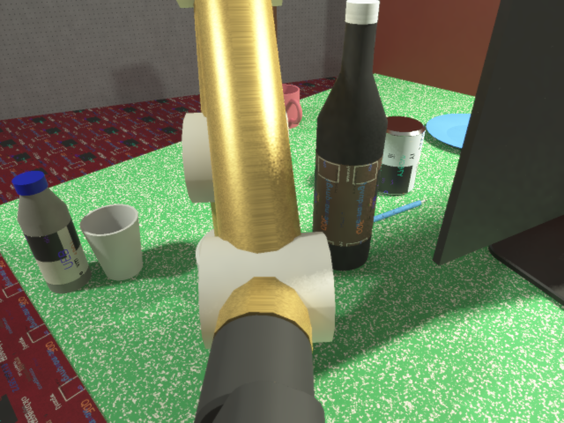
[INFO] camera proximity the bottle located at (x=50, y=233) vs the can located at (x=401, y=155): the bottle
[INFO] depth to the cup located at (x=117, y=245): 46.7 centimeters
[INFO] pixel (x=320, y=95) camera range: 107.4 centimeters
[INFO] pixel (x=270, y=193) depth from viewpoint: 32.8 centimeters
[INFO] depth at pixel (x=109, y=246): 46.4 centimeters
[INFO] viewer distance to pixel (x=527, y=124): 29.9 centimeters
[INFO] the cup located at (x=117, y=245)–the can located at (x=401, y=155) distance: 41.8 centimeters
[INFO] camera depth of pixel (x=538, y=320): 44.6 centimeters
